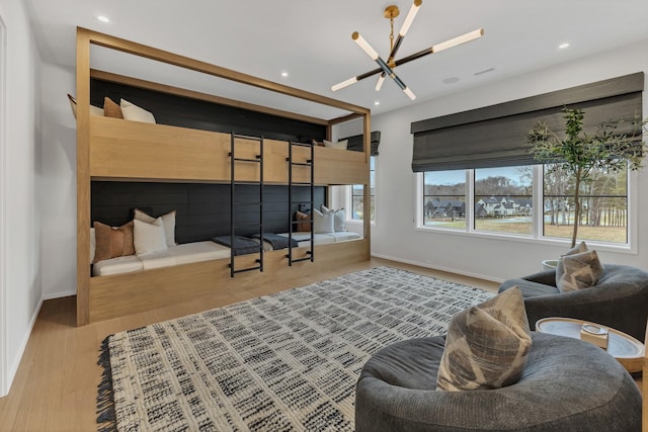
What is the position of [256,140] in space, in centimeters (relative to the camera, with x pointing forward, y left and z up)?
(403, 92, 104)

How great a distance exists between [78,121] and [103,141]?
0.24 metres

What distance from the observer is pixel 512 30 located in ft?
9.46

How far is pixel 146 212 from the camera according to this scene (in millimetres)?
4129

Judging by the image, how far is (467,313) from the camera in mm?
1007

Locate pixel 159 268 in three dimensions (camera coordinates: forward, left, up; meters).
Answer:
(3.32, 1.85, -0.59)

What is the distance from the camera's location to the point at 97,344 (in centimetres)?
247

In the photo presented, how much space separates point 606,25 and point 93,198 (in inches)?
232

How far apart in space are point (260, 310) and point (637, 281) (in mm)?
3141

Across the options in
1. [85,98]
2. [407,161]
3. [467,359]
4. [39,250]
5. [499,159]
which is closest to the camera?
[467,359]

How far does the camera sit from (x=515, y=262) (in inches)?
160

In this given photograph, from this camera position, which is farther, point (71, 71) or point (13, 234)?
point (71, 71)

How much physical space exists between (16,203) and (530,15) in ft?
14.7

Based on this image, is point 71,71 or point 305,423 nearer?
point 305,423

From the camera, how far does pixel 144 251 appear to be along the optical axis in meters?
3.62

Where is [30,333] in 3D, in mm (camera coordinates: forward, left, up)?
(2637, 2619, -1049)

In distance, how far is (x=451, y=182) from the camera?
4.89 meters

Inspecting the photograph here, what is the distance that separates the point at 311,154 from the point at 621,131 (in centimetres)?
370

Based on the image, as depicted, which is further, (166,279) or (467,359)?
(166,279)

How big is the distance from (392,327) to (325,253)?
7.35 ft

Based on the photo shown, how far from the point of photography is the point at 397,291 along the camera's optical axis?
374 centimetres

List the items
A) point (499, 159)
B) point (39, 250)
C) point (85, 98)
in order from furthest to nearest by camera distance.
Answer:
1. point (499, 159)
2. point (39, 250)
3. point (85, 98)

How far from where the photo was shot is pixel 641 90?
3.07 metres
